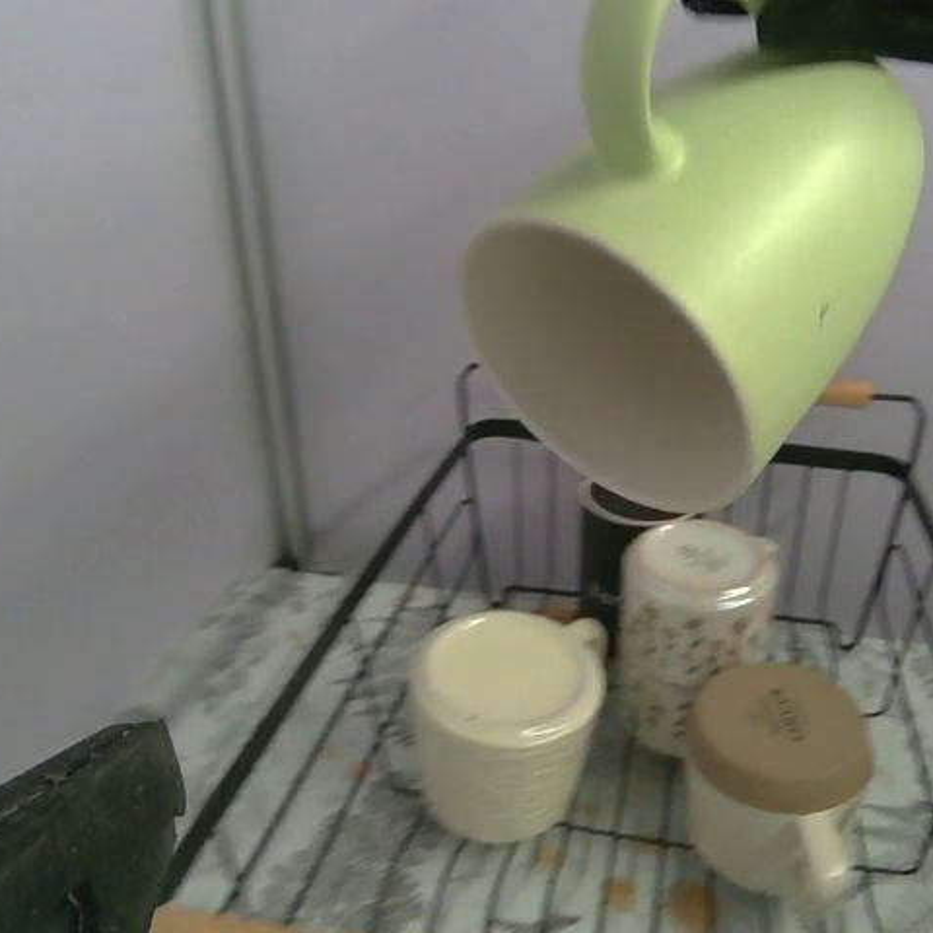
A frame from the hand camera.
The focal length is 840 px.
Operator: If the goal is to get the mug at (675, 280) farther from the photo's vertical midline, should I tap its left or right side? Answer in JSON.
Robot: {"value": "left"}
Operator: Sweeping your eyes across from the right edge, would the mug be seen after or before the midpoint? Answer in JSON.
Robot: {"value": "before"}
